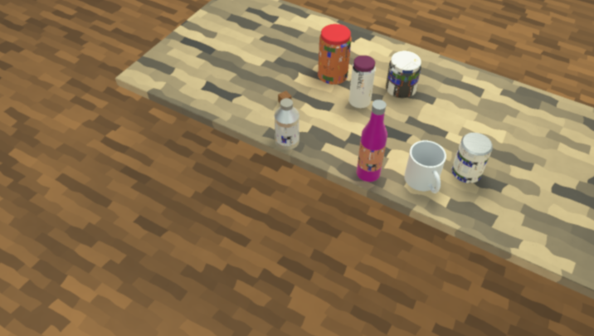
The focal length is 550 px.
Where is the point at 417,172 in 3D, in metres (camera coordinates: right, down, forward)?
(0.284, 0.012, 1.291)

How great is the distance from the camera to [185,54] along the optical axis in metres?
1.663

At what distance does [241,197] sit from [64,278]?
2.301ft

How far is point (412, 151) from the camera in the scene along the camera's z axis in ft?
4.342

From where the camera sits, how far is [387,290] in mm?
1942

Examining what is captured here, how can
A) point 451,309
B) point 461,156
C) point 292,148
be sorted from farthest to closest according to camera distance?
point 451,309 → point 292,148 → point 461,156

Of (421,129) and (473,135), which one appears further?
(421,129)

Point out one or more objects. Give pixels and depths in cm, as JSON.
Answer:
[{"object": "bottle", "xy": [372, 144], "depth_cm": 124.7}, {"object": "jar", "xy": [362, 81], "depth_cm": 143.7}, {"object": "mug", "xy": [422, 173], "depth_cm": 128.5}]

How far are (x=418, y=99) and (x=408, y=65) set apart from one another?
11.6 cm

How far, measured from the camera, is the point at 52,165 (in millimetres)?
2307

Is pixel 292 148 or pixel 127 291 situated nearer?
pixel 292 148

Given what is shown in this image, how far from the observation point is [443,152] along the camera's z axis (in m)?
1.297

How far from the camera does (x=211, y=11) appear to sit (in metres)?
1.808

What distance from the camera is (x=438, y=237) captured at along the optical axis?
2085 millimetres

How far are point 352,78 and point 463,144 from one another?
0.350 m

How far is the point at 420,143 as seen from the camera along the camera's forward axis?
131.9cm

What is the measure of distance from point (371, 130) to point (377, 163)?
105 mm

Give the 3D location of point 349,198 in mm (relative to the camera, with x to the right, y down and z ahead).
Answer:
(211, 122, 2202)
